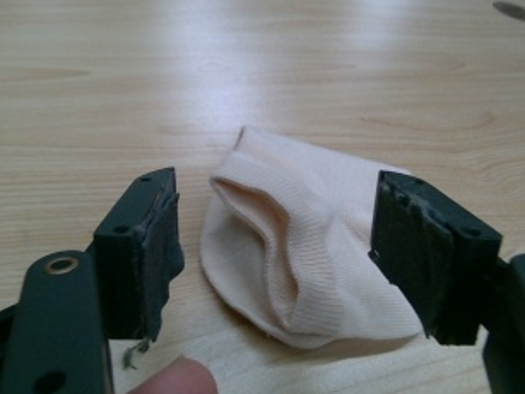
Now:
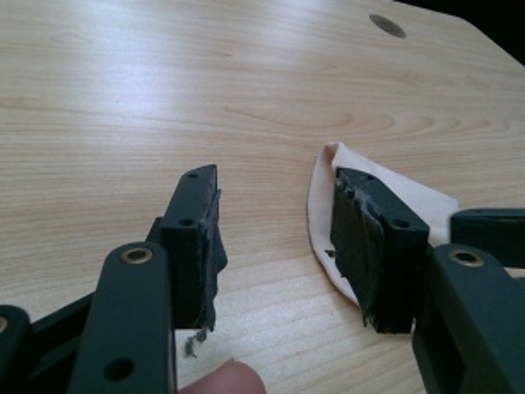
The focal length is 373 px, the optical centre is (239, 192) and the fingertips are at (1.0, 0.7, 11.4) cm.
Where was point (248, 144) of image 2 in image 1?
[390, 153]
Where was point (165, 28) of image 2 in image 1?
[273, 47]
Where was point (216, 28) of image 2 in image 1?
[333, 41]
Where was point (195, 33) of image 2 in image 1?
[309, 48]
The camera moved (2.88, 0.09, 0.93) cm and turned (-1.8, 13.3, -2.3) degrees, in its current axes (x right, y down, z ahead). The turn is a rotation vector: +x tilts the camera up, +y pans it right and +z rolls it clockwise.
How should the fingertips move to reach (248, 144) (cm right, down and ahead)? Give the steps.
Match in image 1: (390, 153)
Lens distortion: small
Corrected for the turn = (390, 153) rotated by (1.8, -13.3, 2.3) degrees = (298, 148)
Shift in x = 298 - 248 = 50 px
Pixels from centre = 298 - 239 = 59 px
Depth = (focal length * move right - pixels from centre * move ahead) / shift = (373 * 2.88 - 59 * 0.93) / 50 = (1074.24 - 54.87) / 50 = 1019.37 / 50 = 20.4 cm
Right of the camera = (x - centre x) * depth / focal length = (248 - 239) * 20.4 / 373 = 0.5 cm
Down from the camera = (y - centre y) * depth / focal length = (144 - 192) * 20.4 / 373 = -2.6 cm
Offset = (right, down, depth) - fingertips = (0.5, -2.6, 20.4) - (1.0, 0.7, 11.4) = (-0.5, -3.3, 9.0) cm
Would the fingertips close on that exact spot? no
